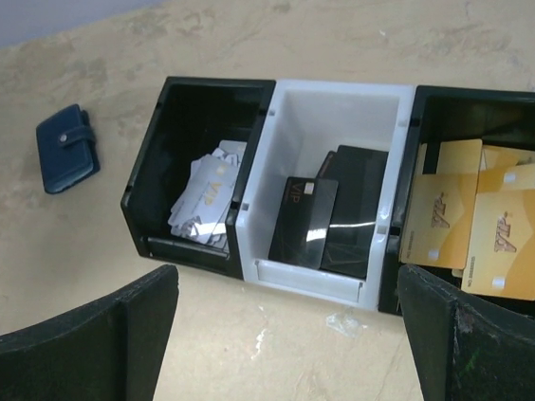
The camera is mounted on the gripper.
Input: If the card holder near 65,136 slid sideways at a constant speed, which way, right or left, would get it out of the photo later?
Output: right
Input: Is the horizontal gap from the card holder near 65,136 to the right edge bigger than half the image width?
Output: yes
